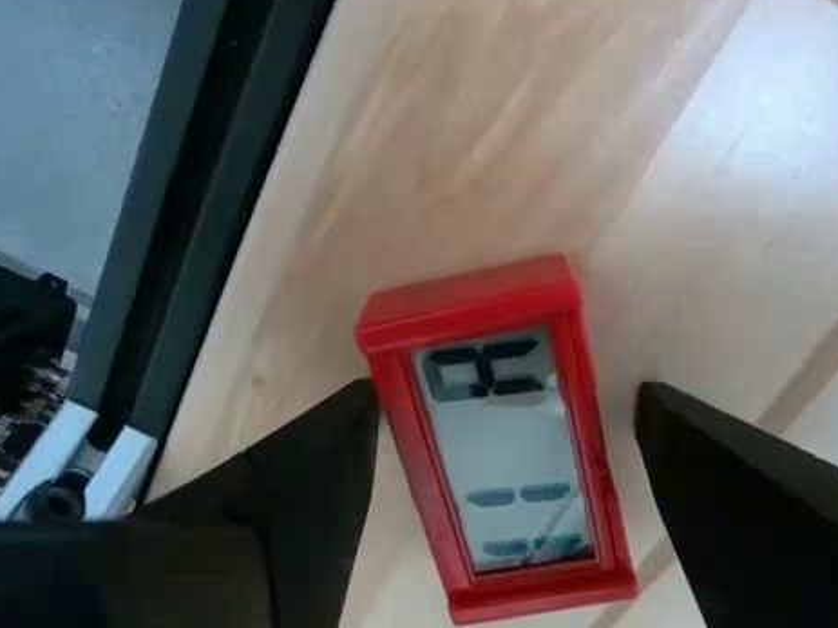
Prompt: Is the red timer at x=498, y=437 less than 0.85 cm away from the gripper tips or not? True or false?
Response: False.

